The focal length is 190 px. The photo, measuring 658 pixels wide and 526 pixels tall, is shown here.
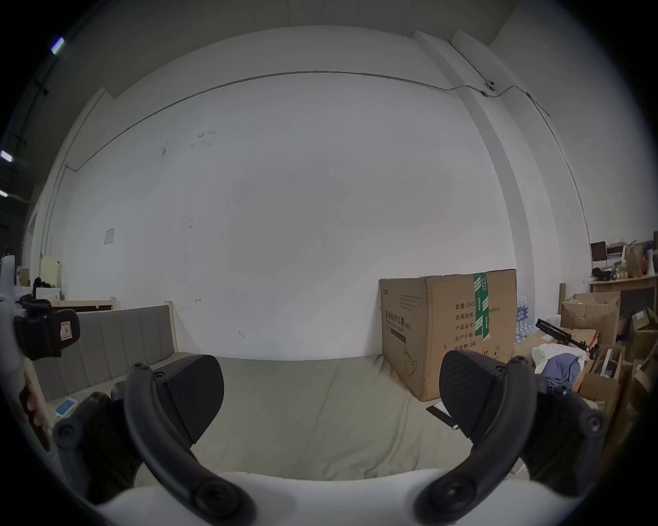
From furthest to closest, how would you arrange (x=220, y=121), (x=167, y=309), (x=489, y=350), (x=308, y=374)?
(x=220, y=121) > (x=167, y=309) > (x=308, y=374) > (x=489, y=350)

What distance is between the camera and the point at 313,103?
4.517ft

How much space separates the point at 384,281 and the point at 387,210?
0.504 metres

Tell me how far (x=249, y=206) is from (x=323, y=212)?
1.703 feet

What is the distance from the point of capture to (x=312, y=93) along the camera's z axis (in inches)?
54.84

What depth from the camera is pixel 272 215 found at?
1250 mm

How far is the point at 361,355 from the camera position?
46.08 inches

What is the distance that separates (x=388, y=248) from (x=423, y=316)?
0.688m

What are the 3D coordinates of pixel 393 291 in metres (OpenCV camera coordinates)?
(0.337, 0.147, 0.964)

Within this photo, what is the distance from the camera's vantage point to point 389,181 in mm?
1313

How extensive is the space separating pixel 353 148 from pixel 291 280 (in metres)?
1.091

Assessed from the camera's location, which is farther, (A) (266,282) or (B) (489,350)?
(A) (266,282)

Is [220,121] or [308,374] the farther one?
[220,121]

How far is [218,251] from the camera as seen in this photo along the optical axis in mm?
1209

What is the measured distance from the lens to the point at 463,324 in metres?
0.599

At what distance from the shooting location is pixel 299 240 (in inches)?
48.82

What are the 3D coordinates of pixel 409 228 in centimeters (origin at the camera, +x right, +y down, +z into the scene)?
(56.6, -24.5, 127.9)

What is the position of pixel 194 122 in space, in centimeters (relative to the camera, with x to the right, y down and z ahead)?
(-137.5, -144.3, 132.5)

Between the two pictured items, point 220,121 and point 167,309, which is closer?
point 167,309

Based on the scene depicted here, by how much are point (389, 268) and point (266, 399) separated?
3.364ft

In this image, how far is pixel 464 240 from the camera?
1.291 meters

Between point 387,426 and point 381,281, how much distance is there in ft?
2.779

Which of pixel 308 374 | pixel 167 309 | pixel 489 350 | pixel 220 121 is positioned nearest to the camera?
pixel 489 350
